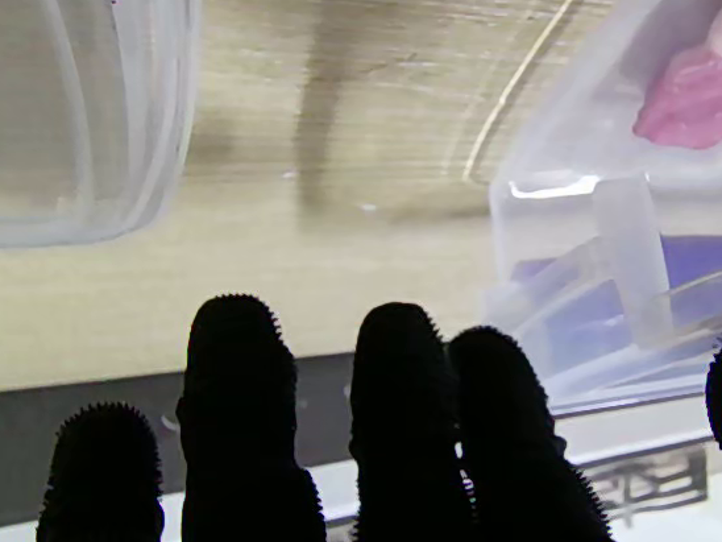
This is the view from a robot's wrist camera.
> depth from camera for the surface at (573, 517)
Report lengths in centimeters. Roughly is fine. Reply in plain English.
The distance from the camera to the surface at (573, 517) is 10 centimeters.
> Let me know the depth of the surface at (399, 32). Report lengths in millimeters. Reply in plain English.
The surface at (399, 32) sits 136 millimeters from the camera.
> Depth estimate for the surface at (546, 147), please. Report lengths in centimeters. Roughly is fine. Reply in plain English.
The distance between the lens and the surface at (546, 147) is 19 centimeters.
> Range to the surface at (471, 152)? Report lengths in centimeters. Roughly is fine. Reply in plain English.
The surface at (471, 152) is at a depth of 19 centimeters.
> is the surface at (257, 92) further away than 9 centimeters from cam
yes
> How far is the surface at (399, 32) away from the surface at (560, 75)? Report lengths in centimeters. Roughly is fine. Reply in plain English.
The surface at (399, 32) and the surface at (560, 75) sit about 4 centimeters from each other.
